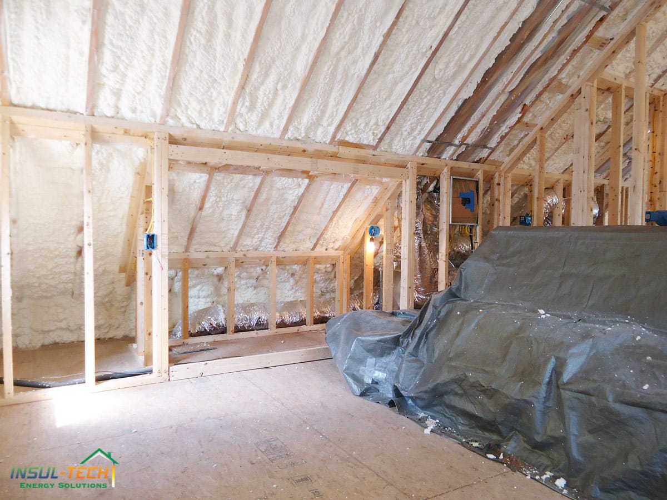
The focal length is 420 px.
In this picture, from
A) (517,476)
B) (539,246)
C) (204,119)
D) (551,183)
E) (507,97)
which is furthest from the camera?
(551,183)

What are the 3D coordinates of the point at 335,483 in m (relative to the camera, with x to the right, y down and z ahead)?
(0.01, 1.14, 2.06)

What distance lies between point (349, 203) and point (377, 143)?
1023mm

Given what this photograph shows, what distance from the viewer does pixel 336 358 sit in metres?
3.42

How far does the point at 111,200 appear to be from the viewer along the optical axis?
386cm

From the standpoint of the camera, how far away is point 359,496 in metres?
1.96

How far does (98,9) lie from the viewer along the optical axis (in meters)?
2.62

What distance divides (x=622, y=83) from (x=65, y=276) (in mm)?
5797

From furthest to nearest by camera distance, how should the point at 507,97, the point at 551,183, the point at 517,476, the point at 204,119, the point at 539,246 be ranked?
the point at 551,183 → the point at 507,97 → the point at 204,119 → the point at 539,246 → the point at 517,476

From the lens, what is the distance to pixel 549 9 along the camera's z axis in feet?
11.6

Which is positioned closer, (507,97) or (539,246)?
(539,246)

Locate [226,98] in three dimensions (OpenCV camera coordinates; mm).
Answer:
(-857, -1213, 3379)

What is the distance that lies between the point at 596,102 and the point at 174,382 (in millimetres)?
4998

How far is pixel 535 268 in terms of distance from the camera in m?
2.60

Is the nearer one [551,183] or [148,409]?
[148,409]

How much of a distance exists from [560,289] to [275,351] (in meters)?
2.70

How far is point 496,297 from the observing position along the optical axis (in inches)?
106

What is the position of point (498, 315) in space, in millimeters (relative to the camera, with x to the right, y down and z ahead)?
(978, 386, 2496)

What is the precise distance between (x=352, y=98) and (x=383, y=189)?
151cm

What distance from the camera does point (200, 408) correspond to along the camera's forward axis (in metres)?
2.96

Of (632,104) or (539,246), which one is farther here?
(632,104)

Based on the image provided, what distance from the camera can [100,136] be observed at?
330 centimetres

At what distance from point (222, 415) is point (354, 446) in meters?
0.96
